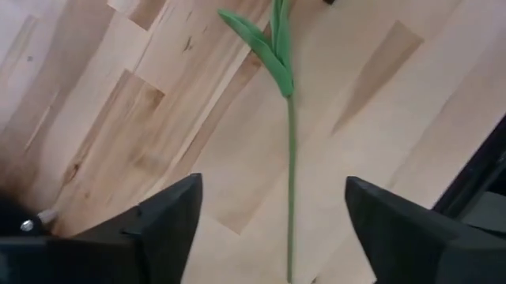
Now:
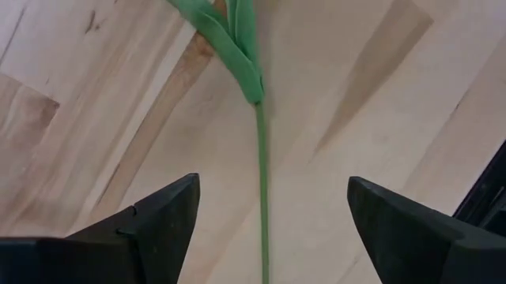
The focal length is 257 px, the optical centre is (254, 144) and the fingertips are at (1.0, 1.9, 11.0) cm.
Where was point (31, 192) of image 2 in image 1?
[142, 149]
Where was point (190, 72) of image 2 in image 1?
[246, 76]
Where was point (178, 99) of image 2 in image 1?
[236, 93]
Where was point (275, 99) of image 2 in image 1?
[303, 94]
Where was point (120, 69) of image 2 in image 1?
[202, 73]
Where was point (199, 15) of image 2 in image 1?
[253, 39]
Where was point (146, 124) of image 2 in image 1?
[215, 109]
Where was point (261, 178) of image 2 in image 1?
[290, 154]
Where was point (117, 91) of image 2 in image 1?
[199, 87]
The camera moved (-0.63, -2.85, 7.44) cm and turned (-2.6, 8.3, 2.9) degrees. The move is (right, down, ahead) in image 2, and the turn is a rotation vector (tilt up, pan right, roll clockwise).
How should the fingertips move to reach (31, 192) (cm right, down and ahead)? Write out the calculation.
In image 1: (142, 149)
Lens distortion: small
Without the rotation = (142, 149) rotated by (2.6, -8.3, -2.9) degrees = (95, 144)
Disparity in x = 95 - 31 = 64 px
Pixels from centre = 95 - 254 = -159 px
Depth = (focal length * move right - pixels from centre * move ahead) / disparity = (257 * (-0.63) - (-159) * 7.44) / 64 = (-161.91 - (-1182.96)) / 64 = 1021.05 / 64 = 16.0 cm
Right of the camera ~ -14.1 cm
Down from the camera ~ 3.0 cm
Offset = (right, down, depth) - fingertips = (-14.1, 3.0, 16.0) - (1.0, 1.9, 11.0) = (-15.1, 1.1, 5.0) cm
Between the fingers? no
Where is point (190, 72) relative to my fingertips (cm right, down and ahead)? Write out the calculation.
In image 1: (246, 76)
Lens distortion: small
Without the rotation = (246, 76) rotated by (2.6, -8.3, -2.9) degrees = (204, 64)
Disparity in x = 204 - 190 = 14 px
Pixels from centre = 204 - 254 = -50 px
Depth = (focal length * move right - pixels from centre * move ahead) / disparity = (257 * (-0.63) - (-50) * 7.44) / 14 = (-161.91 - (-372)) / 14 = 210.09 / 14 = 15.0 cm
Right of the camera = (x - centre x) * depth / focal length = (190 - 254) * 15.0 / 257 = -3.7 cm
Down from the camera = (y - centre y) * depth / focal length = (72 - 144) * 15.0 / 257 = -4.2 cm
Offset = (right, down, depth) - fingertips = (-3.7, -4.2, 15.0) - (1.0, 1.9, 11.0) = (-4.7, -6.1, 4.0) cm
Between the fingers? no
